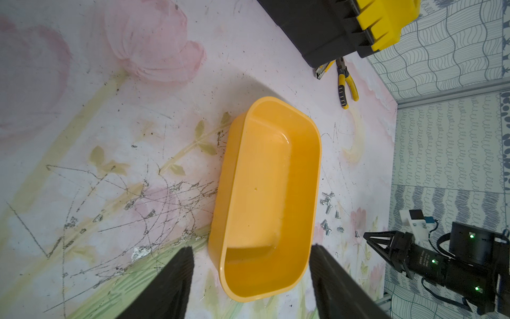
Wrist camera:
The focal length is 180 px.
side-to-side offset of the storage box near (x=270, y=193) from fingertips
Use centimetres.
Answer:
3.3 cm right.
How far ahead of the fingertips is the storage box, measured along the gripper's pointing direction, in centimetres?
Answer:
19.4 cm.
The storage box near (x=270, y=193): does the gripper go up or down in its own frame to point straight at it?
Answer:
Down.
